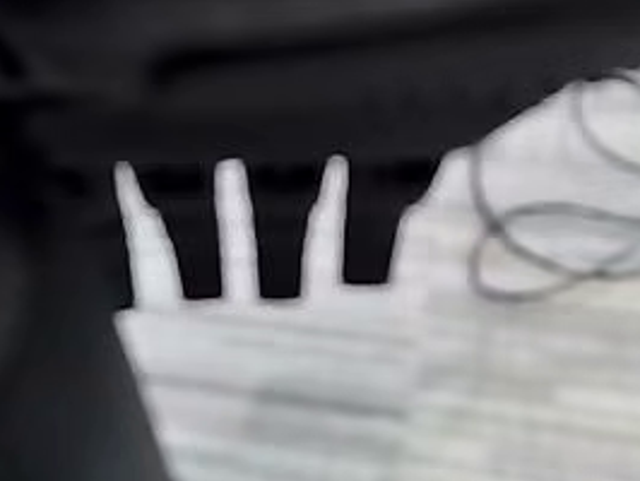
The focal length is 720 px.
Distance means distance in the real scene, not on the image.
As the crow flies, the spot at pixel x=525, y=347 to the spot at pixel x=376, y=32 is 55.3 centimeters.
The actual distance between the spot at pixel x=523, y=388 and the spot at pixel x=412, y=246 is close to 15.2 centimeters.
Looking through the camera, the spot at pixel x=525, y=347 is about 57.9 centimeters away.
Measured point to point, the spot at pixel x=123, y=116 and the spot at pixel x=244, y=155 are 1.2 centimeters apart.
Depth comparison of the spot at pixel x=412, y=246 and the spot at pixel x=123, y=116: the farther is the spot at pixel x=412, y=246.
Out of the spot at pixel x=566, y=46 and the spot at pixel x=523, y=388, closest to the camera is the spot at pixel x=566, y=46.
